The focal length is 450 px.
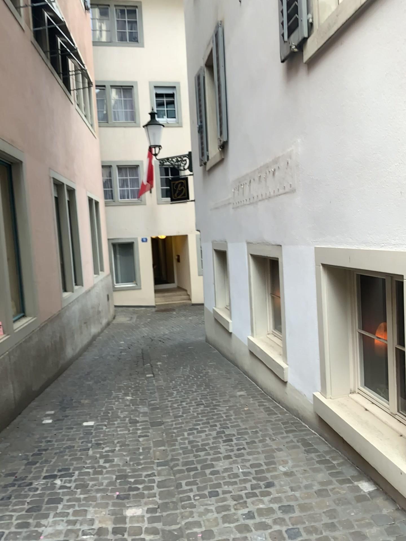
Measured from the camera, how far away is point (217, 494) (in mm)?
2818

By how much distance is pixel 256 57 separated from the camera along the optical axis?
167 inches

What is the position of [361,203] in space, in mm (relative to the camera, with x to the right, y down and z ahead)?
(945, -366, 2672)

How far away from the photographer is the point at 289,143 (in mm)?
3795

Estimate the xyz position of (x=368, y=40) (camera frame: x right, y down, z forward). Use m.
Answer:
(0.91, -1.23, 2.47)

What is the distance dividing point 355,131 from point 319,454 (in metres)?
2.21

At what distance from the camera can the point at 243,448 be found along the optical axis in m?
3.47

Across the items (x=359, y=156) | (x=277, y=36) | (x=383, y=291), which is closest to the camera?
(x=359, y=156)

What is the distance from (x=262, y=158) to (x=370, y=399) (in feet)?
7.93

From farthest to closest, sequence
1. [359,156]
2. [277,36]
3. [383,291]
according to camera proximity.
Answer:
[277,36] > [383,291] > [359,156]

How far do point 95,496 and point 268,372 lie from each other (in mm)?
2334

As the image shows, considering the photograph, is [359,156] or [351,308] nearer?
[359,156]

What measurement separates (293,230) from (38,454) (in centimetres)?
277

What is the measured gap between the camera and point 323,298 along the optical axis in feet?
11.1

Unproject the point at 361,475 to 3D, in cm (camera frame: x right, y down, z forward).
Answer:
(101, 134, 286)

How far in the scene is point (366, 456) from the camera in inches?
108

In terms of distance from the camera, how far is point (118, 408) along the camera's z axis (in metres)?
4.77

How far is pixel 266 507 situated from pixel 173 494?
23.6 inches

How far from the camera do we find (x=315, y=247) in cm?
327

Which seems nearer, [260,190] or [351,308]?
[351,308]

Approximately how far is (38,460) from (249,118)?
3700mm

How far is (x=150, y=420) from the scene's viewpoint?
430 centimetres

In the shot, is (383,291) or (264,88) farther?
(264,88)
